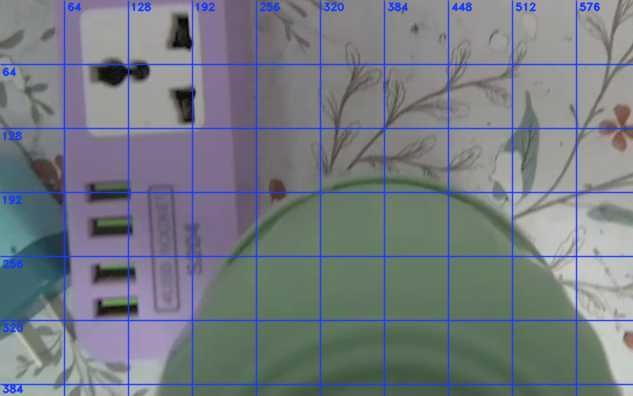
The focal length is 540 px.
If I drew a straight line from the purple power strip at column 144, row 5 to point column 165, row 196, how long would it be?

5 cm

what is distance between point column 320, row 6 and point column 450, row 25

4 cm

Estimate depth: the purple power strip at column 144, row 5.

15 cm

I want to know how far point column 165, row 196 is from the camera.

16 cm

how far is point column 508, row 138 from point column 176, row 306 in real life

11 cm

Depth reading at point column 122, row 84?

16 cm

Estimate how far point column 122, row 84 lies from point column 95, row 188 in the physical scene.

3 cm

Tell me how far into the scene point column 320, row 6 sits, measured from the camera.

17 cm

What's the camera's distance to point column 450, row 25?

17 cm

